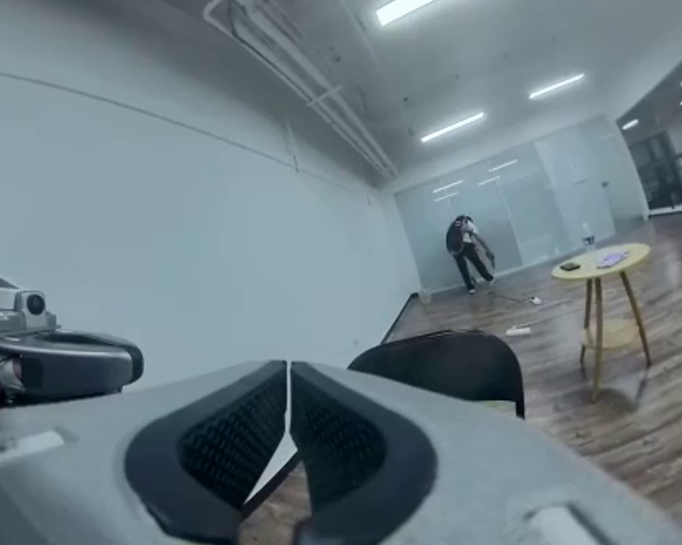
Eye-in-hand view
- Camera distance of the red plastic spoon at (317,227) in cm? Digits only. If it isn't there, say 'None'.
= None
- Find a dark curve. Give the pixel, then the depth in cm. If it isn't there, say 'None'.
= (462,363), 52.1cm
- Which has the larger distance to the camera, the spot at (130,75) or the spot at (299,268)?
= spot at (299,268)
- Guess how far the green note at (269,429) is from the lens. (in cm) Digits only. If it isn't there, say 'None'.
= None
